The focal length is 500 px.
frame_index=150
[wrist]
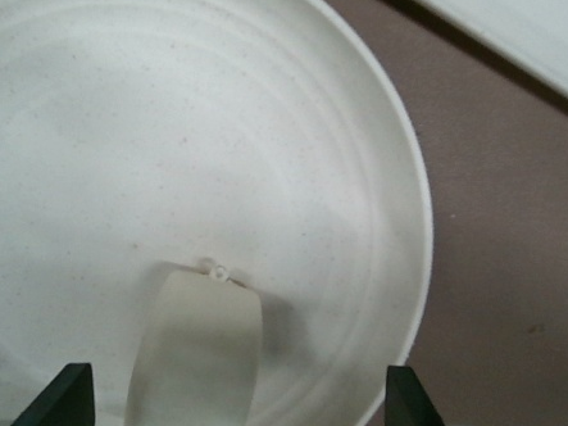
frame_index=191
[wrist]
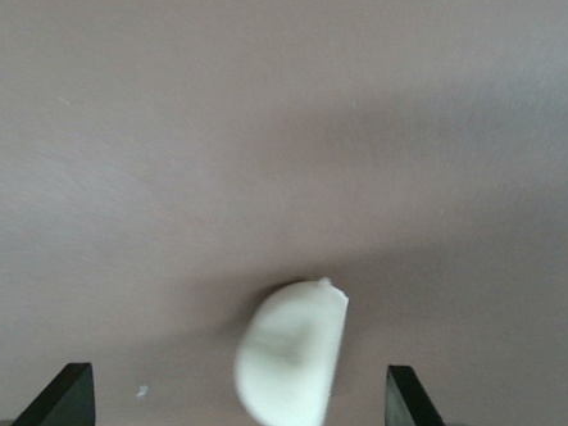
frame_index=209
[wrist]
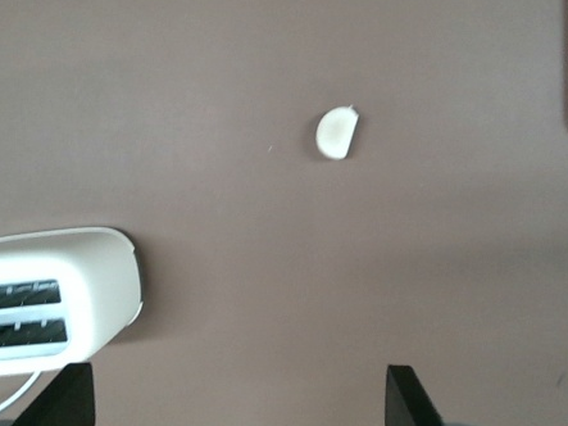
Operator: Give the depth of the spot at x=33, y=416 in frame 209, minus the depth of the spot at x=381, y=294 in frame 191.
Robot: -127 mm
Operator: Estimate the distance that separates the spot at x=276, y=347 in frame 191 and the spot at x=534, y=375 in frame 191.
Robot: About 135 mm
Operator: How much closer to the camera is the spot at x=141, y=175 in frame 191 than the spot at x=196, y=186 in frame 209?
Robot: 407 mm
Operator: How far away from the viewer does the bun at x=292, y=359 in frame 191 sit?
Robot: About 213 mm
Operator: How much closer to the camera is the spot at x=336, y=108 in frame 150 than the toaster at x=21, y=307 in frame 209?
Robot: 370 mm
